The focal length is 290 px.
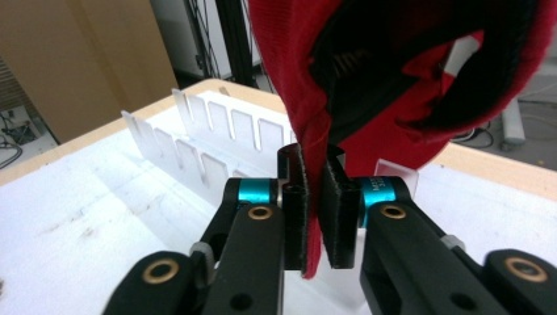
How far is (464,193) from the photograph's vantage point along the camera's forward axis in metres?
0.245

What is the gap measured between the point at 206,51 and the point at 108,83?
77.8cm

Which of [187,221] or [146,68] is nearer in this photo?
[187,221]

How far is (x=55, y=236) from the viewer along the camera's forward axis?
10.44 inches

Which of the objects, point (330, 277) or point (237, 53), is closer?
point (330, 277)

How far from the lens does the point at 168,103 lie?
0.525m

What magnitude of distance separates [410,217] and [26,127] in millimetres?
2154

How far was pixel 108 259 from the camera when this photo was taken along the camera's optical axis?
23.6cm

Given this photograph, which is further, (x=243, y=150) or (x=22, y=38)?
(x=22, y=38)

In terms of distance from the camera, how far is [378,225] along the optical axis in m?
0.065

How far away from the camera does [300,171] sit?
0.311 feet

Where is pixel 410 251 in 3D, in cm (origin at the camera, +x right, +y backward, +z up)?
(2.6, -5.7, -1.9)

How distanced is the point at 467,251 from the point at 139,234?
264 millimetres

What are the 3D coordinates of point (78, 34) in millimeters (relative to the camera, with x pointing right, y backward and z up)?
(-988, -1397, 604)

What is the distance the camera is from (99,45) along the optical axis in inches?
58.11

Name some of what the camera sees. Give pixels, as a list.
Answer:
- clear slotted rack [197,141]

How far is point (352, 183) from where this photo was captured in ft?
0.267

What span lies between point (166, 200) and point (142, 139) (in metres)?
0.079
